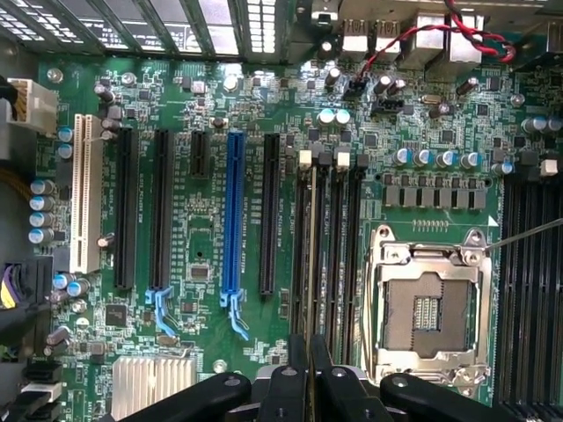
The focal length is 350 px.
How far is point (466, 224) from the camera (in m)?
0.21
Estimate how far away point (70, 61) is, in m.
0.20
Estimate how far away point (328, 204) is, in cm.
20.4
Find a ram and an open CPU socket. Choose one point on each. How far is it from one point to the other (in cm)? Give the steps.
Ram: at (310, 255), depth ~ 19.9 cm
Open CPU socket: at (431, 308), depth ~ 20.6 cm
Gap across the image ~ 8.0 cm
Depth gap = 20.6 - 19.9 = 0.7 cm
Distance = sqrt(gap across the image**2 + depth gap**2) = sqrt(8.0**2 + 0.7**2) = 8.0 cm
